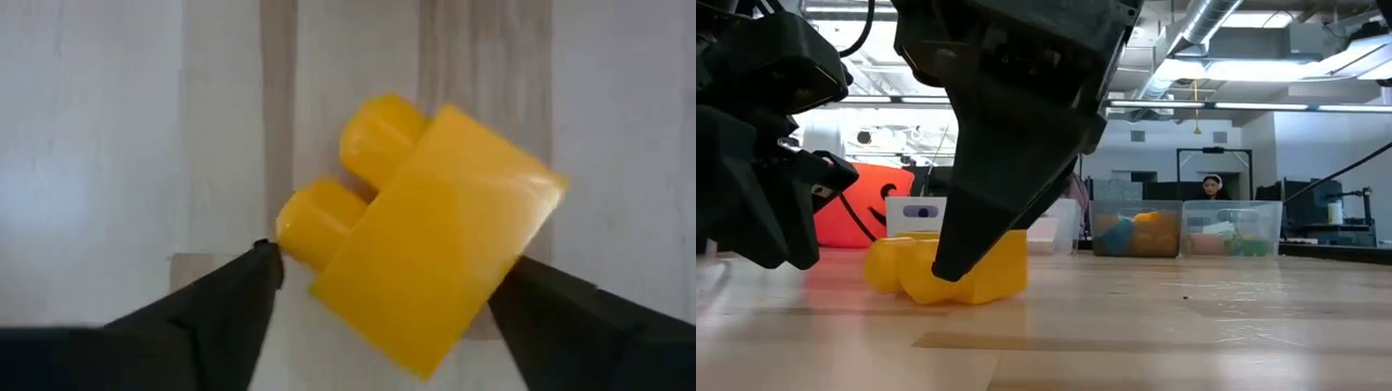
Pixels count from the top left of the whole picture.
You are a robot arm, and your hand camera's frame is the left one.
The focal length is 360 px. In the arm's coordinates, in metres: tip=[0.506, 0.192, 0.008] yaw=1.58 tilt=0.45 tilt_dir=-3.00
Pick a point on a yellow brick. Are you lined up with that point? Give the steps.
Yellow brick: at (425, 260)
Spot straight below the gripper: (383, 257)
Offset right in the image: about 0.009 m
Offset up in the image: about 0.001 m
Image right, in the arm's axes = (cos(yaw), sin(yaw)) = (cos(1.58), sin(1.58)) = (-0.009, 1.000)
Image up, in the arm's axes = (-sin(yaw), cos(yaw)) = (-1.000, -0.009)
Move = offset right * image right + offset up * image up = 0.009 * (-0.009, 1.000) + 0.001 * (-1.000, -0.009) = (-0.001, 0.009) m
Target = tip + move = (0.506, 0.192) + (-0.001, 0.009) = (0.505, 0.201) m
Distance to move = sqrt((-0.001)^2 + 0.009^2) = 0.009 m
Lined up (within 0.02 m)? 0.009 < 0.02, so yes
